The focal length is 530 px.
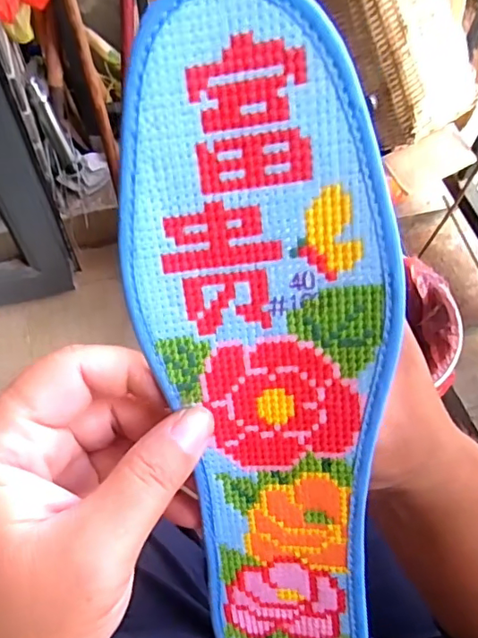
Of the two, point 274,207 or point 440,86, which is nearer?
point 274,207

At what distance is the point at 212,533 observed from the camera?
18.6 centimetres

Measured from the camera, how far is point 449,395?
979mm

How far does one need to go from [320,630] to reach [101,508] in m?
0.107

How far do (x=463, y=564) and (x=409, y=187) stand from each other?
906mm

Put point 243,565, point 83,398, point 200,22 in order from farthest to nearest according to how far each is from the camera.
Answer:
1. point 243,565
2. point 83,398
3. point 200,22

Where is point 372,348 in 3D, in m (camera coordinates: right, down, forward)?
(0.040, 0.010, 0.159)

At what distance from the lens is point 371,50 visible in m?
0.925

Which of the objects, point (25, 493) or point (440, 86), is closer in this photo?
point (25, 493)

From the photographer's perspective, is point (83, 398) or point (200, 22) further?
point (83, 398)

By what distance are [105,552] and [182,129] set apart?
0.117 m

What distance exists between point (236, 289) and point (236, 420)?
4.4cm

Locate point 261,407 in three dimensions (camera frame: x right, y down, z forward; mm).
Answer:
(7, 30, 171)

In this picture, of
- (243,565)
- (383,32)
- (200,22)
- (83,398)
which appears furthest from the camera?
(383,32)

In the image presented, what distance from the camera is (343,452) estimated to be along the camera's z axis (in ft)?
0.553

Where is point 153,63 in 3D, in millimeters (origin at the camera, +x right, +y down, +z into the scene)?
(-22, -65, 145)

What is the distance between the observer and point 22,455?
0.492 ft

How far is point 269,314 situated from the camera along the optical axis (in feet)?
0.533

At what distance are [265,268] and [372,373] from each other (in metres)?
0.045

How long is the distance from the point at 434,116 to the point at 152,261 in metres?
0.933

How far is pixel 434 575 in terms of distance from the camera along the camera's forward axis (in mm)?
245

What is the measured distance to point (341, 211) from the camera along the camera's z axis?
0.152m

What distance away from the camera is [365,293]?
0.156 m
